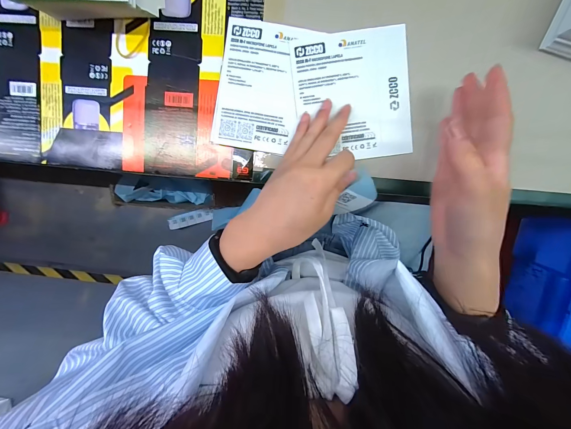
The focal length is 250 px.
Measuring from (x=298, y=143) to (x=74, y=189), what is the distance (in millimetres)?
1318

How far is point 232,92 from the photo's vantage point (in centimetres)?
25.5

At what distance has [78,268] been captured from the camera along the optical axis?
1.16m

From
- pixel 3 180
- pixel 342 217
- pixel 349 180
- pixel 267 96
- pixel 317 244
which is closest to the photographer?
pixel 349 180

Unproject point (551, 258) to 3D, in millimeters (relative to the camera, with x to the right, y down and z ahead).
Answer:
(463, 76, 444)

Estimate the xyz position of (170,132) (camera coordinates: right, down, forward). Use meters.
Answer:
(-0.124, -0.088, 0.274)

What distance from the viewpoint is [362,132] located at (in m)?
0.26

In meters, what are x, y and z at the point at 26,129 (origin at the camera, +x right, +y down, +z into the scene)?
(-0.288, -0.095, 0.283)

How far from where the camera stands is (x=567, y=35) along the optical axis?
215mm

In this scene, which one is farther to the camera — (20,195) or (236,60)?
(20,195)

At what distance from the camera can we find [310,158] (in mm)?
220

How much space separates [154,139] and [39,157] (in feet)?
0.45

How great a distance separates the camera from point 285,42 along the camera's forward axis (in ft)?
0.81

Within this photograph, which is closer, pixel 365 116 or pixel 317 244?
pixel 365 116

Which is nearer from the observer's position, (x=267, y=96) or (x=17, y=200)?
(x=267, y=96)

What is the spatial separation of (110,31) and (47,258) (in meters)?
1.31

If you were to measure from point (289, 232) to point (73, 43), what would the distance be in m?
0.30

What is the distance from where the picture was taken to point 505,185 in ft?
0.59

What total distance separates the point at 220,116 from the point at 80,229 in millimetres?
1228

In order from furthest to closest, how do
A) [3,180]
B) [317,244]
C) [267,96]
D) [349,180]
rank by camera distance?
[3,180], [317,244], [267,96], [349,180]

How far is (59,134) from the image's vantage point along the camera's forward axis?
282 mm

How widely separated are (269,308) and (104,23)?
1.076 ft

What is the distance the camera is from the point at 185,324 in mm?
211
